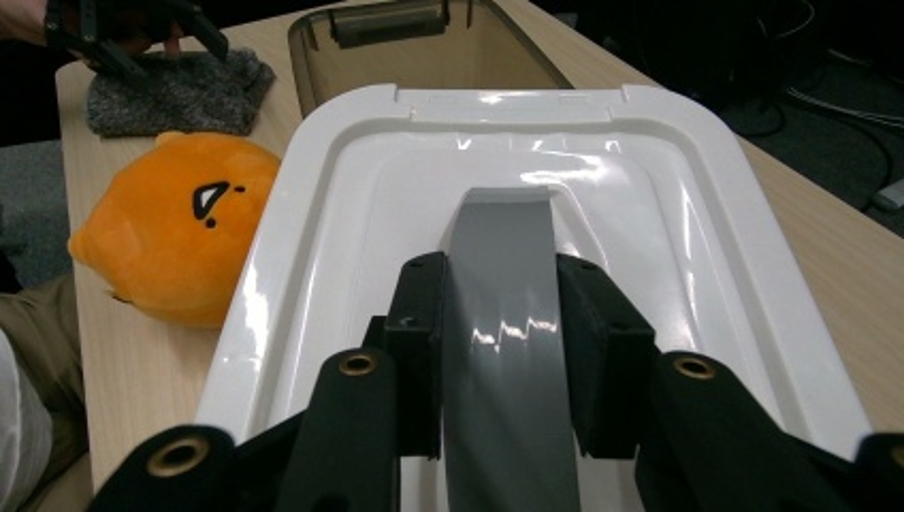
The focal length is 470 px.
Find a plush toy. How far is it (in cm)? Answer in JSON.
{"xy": [165, 235], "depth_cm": 26.3}
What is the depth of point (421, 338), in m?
0.070
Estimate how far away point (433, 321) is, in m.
0.072
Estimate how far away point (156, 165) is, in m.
0.279
